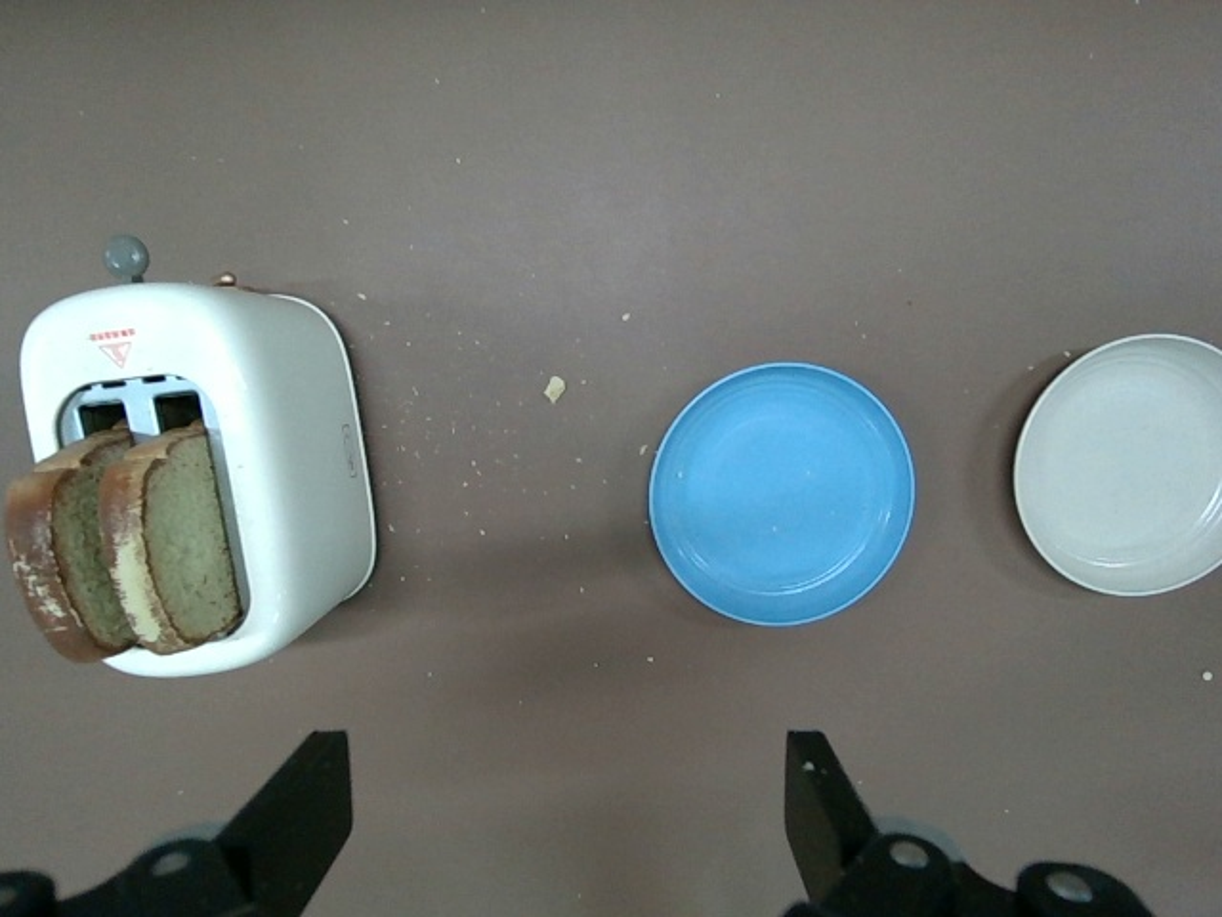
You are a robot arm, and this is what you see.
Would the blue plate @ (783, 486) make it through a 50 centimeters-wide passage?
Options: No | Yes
Yes
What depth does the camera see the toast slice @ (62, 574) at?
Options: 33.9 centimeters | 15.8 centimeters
33.9 centimeters
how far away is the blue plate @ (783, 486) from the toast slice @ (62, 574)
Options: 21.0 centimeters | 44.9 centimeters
44.9 centimeters
